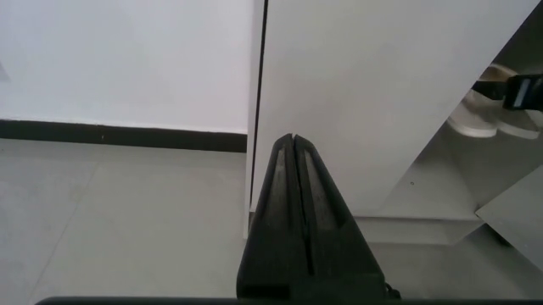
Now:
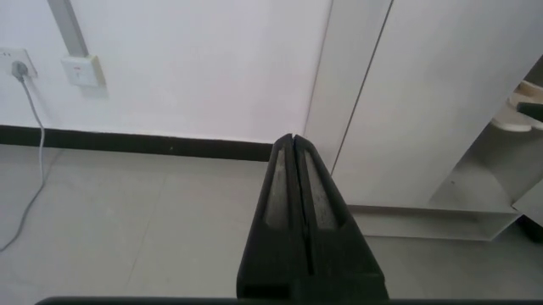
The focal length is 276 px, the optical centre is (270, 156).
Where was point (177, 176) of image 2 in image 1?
[105, 169]
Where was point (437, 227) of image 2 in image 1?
[395, 230]
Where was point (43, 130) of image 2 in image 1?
out of view
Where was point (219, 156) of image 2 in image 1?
[155, 145]
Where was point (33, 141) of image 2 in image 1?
out of view
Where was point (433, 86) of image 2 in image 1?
[351, 80]
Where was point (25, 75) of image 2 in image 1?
out of view
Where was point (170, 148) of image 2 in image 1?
[99, 137]
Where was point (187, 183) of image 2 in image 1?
[115, 177]
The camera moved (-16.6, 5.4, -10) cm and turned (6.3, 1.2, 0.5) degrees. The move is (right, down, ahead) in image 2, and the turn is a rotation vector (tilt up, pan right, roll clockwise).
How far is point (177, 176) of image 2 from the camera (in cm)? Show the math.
In image 1: (105, 169)
Lens distortion: small
Without the rotation = (105, 169) rotated by (-6.3, -1.2, -0.5) degrees = (95, 202)
Shift in x = 95 - 177 = -82 px
Pixels from centre = 95 - 270 = -175 px
Depth = (focal length × move right - pixels from centre × move ahead) / shift = (276 × (-16.6) - (-175) × (-10)) / (-82) = (-4581.6 - 1750) / (-82) = -6331.6 / (-82) = 77.2 cm
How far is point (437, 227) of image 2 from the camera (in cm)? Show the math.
In image 1: (395, 230)
Lens distortion: small
Without the rotation = (395, 230) rotated by (-6.3, -1.2, -0.5) degrees = (393, 262)
Shift in x = 393 - 437 = -44 px
Pixels from centre = 393 - 270 = 123 px
Depth = (focal length × move right - pixels from centre × move ahead) / shift = (276 × (-16.6) - 123 × (-10)) / (-44) = (-4581.6 - (-1230)) / (-44) = -3351.6 / (-44) = 76.2 cm
